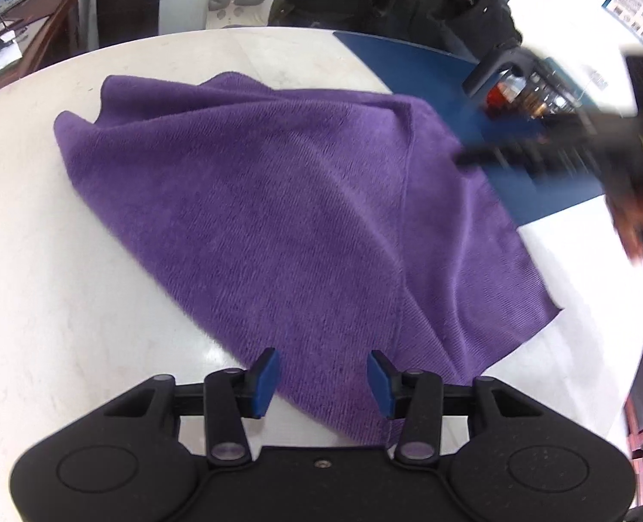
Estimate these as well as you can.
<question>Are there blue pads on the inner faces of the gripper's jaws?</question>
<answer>Yes, both jaws have them.</answer>
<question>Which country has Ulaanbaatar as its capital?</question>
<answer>Mongolia.</answer>
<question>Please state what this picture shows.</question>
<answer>The picture shows a purple cloth spread on a pale, rounded tabletop in front of a black two-jaw gripper.</answer>
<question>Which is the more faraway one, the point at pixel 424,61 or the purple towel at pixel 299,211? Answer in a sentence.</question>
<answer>The point at pixel 424,61 is further away.</answer>
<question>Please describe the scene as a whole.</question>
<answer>A black gripper with its jaws apart is positioned at the near edge of a view over a pale tabletop, on which a purple cloth lies partly folded. A dark blue area covers part of the surface behind the cloth, and a blurred black device extends in from the right. Part of a brown wooden piece of furniture is visible in the upper left corner.</answer>
